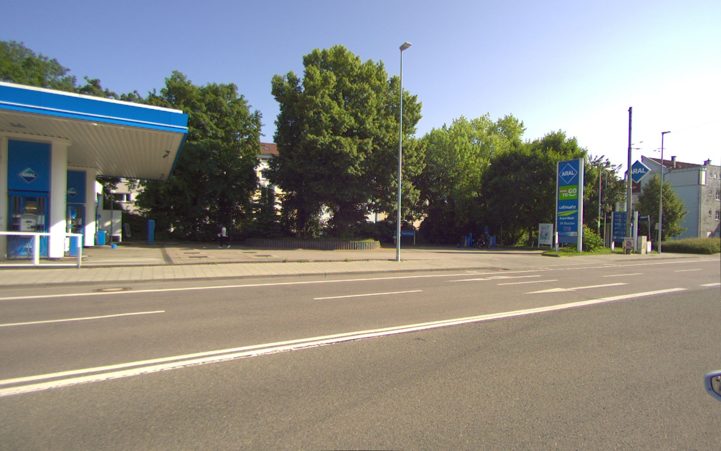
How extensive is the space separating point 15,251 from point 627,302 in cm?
1995

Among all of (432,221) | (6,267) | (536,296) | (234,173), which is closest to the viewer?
(536,296)

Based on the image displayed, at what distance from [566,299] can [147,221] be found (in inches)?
1185

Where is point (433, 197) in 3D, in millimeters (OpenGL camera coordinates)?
(9017, 3848, -47590)

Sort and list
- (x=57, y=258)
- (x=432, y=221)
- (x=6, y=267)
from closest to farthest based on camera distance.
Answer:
(x=6, y=267), (x=57, y=258), (x=432, y=221)

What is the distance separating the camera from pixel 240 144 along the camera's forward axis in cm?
3689

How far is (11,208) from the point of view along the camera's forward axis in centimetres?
1406

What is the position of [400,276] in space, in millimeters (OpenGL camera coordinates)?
(1206, -1509, -12125)

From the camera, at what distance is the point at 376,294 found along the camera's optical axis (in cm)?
845

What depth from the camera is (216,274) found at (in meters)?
11.8

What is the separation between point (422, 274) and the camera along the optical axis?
12.9 m

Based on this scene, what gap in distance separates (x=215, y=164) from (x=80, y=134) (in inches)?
750

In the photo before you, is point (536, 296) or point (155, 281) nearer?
point (536, 296)

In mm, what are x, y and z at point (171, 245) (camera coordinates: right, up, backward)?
(-12042, -1058, -23145)

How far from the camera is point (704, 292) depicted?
30.4ft

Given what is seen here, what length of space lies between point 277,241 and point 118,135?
1564cm

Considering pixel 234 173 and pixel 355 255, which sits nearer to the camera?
pixel 355 255

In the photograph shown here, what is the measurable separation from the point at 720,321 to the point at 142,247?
23.7 meters

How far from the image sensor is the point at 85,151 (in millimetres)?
18592

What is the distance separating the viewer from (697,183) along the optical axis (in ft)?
172

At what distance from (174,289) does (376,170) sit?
25654 mm

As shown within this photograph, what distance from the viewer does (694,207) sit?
5242 centimetres

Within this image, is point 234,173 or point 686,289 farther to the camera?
point 234,173
